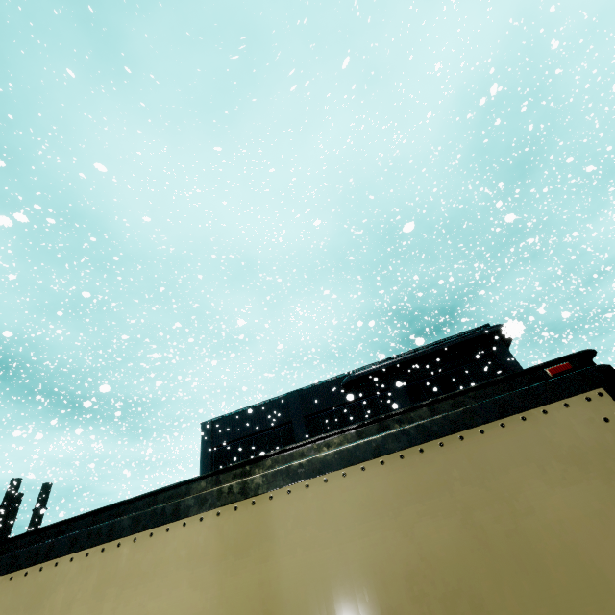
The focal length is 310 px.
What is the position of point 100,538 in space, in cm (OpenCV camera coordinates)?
(-139, 155, 206)

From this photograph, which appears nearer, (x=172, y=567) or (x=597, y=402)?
(x=597, y=402)

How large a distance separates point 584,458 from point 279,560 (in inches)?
67.0

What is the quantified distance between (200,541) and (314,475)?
81 centimetres

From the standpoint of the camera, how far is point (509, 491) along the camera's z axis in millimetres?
1585

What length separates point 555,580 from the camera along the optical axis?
1.36 metres

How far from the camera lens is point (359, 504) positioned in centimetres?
175

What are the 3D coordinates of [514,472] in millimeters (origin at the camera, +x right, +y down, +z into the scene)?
(1094, 871, 1625)

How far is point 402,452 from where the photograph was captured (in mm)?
1839

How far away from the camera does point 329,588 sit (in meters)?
1.57

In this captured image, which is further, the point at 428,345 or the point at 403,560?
the point at 428,345

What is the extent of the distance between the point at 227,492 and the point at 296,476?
478 millimetres

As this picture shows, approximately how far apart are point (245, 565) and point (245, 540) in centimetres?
11

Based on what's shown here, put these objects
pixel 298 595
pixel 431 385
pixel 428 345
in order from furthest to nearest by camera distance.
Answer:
pixel 428 345, pixel 431 385, pixel 298 595

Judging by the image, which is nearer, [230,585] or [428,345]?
[230,585]

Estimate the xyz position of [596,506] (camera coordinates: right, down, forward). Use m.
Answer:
(1.37, 0.95, 1.46)

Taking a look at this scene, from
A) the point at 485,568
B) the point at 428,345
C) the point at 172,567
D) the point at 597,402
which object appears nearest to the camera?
the point at 485,568

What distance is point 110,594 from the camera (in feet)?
6.09

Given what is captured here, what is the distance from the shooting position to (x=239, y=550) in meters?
1.79

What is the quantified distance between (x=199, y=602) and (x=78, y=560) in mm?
976

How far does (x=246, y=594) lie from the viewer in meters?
1.66

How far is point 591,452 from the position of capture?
158 cm

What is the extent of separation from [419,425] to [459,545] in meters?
0.59
